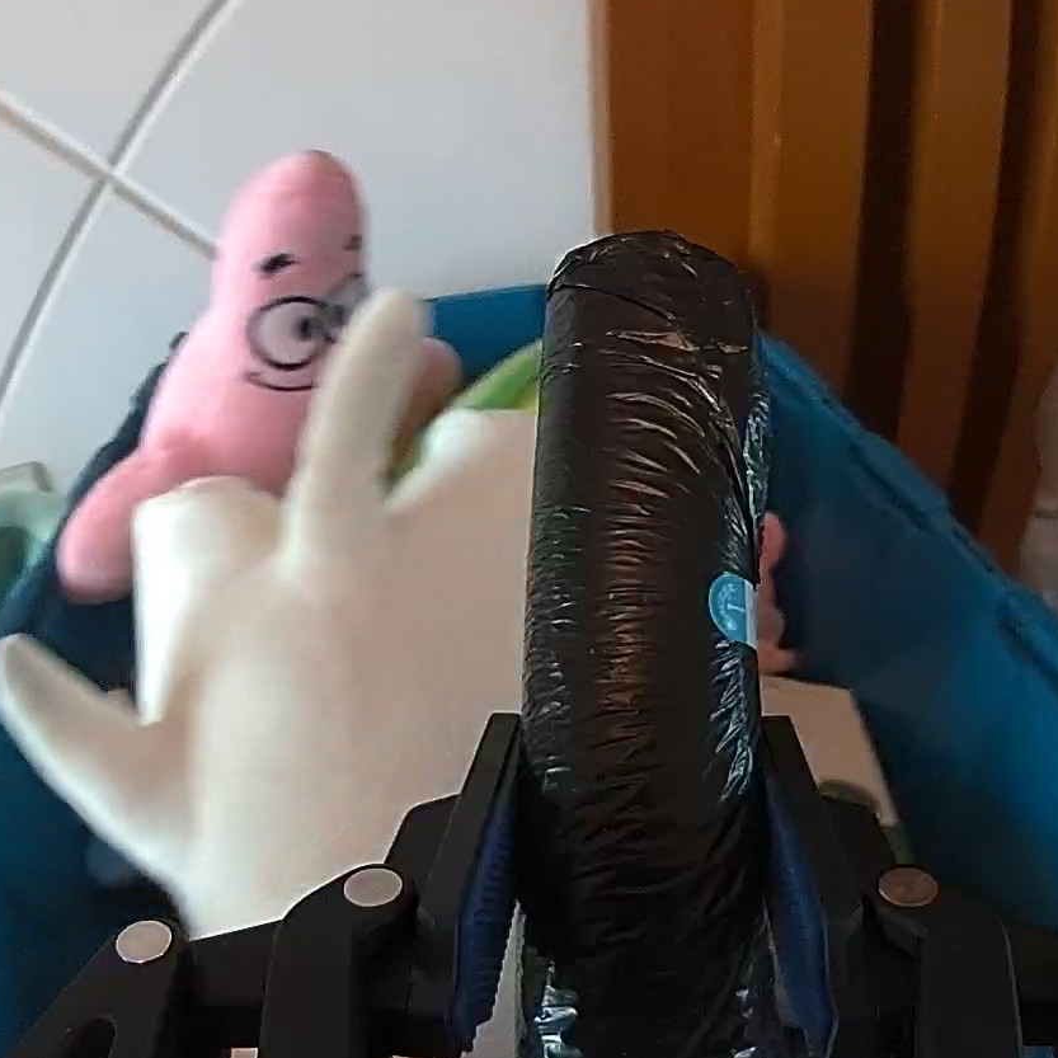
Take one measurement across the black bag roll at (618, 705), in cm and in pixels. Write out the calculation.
Real size ≈ 3.3 cm
Edge pixels: (524, 707), (759, 704)
Size in the image = √((759 − 524)² + (707 − 704)²) = 235 px
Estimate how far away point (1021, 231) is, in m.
0.643
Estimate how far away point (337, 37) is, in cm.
52.9
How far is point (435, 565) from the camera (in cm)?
22.2
